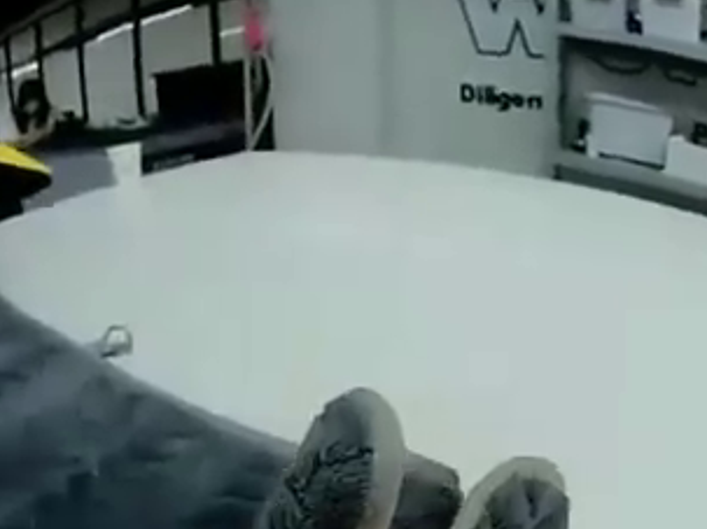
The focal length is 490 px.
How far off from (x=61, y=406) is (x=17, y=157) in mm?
142

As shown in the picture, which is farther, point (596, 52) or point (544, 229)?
point (596, 52)

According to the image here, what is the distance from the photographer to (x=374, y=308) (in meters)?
0.377

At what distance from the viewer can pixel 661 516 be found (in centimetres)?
17.4

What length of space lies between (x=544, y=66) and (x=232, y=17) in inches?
101.29

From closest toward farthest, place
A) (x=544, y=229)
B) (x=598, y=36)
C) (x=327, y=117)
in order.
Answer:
1. (x=544, y=229)
2. (x=598, y=36)
3. (x=327, y=117)

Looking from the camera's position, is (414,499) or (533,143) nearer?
(414,499)

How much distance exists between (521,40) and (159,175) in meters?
2.170

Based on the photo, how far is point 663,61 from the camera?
2035mm

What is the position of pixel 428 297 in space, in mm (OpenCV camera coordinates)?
(60, 25, 395)

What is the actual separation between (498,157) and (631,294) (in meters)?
2.404

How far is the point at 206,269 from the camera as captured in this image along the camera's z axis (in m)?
0.459

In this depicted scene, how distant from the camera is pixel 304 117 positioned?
9.561ft

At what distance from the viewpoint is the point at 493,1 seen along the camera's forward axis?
238.5 cm

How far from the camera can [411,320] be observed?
35.7 centimetres

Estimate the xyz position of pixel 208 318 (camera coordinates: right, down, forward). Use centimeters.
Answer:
(-10.8, 3.9, 35.8)

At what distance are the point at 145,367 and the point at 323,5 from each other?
2.851m

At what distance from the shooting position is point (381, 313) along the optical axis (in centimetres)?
36.6

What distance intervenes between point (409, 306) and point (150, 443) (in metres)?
0.226

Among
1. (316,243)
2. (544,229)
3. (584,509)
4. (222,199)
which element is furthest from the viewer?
(222,199)

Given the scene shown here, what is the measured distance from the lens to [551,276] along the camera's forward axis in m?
0.451

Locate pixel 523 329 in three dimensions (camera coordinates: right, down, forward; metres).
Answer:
(0.125, 0.045, 0.346)

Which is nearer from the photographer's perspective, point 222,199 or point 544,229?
point 544,229
